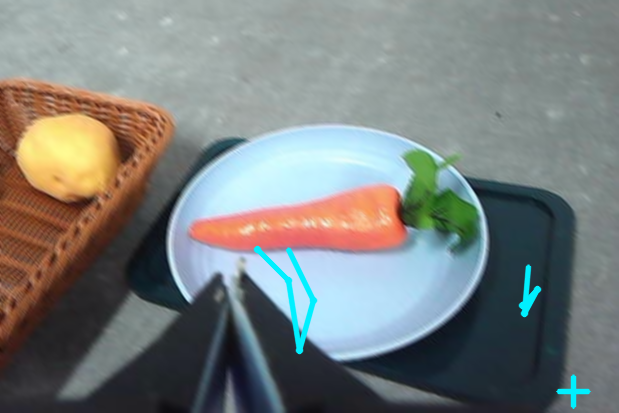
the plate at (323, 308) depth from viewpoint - 13.9 inches
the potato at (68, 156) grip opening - 3.0 inches
